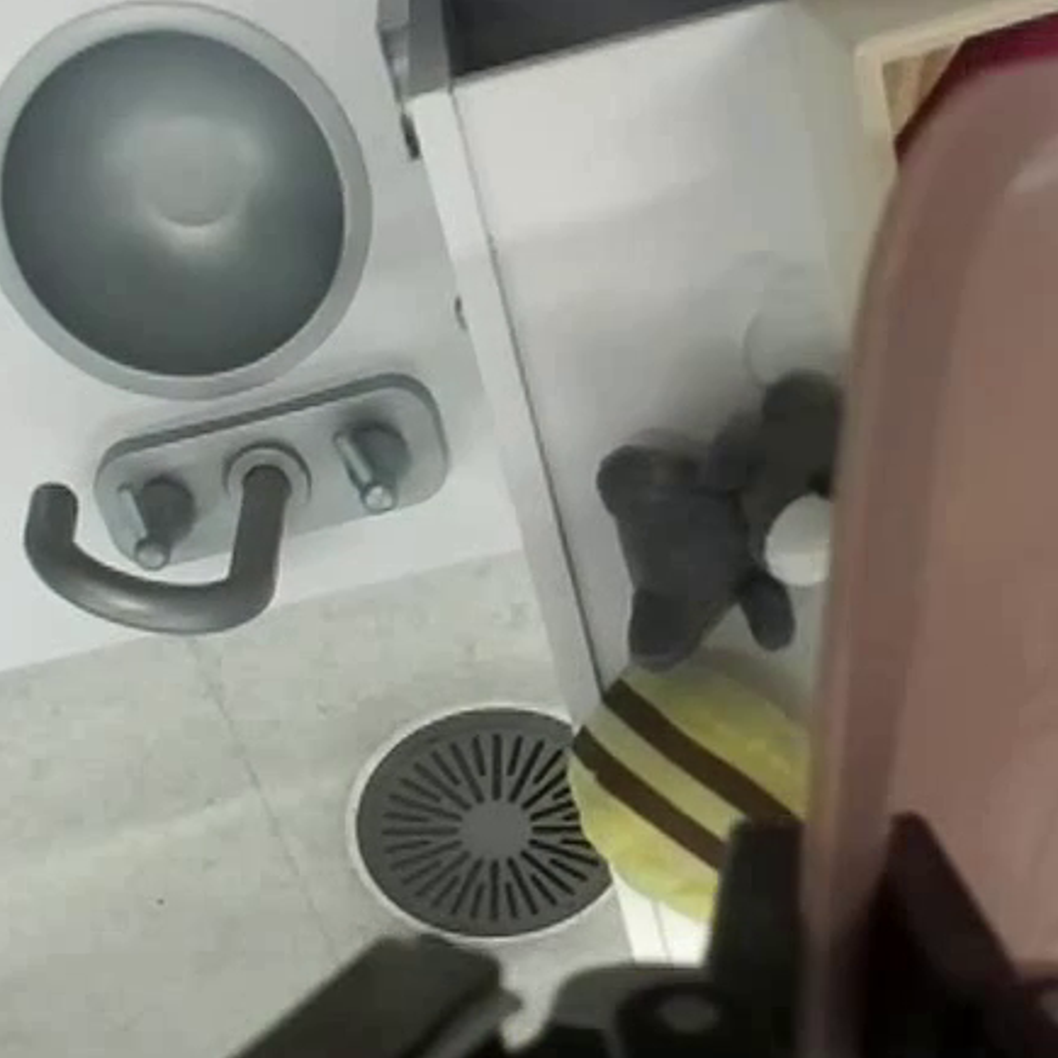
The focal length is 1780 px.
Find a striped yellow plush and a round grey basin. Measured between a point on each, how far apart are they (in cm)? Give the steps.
Striped yellow plush: pixel (684, 747), depth ≈ 38.9 cm
Round grey basin: pixel (166, 144), depth ≈ 74.4 cm
Offset across the image ≈ 31.2 cm
Depth offset = 74.4 - 38.9 = 35.5 cm
Total distance = √(offset across the image² + depth offset²) = √(31.2² + 35.5²) = 47.3 cm
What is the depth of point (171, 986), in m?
1.530
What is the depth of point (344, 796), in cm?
142.3
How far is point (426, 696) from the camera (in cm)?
137.1
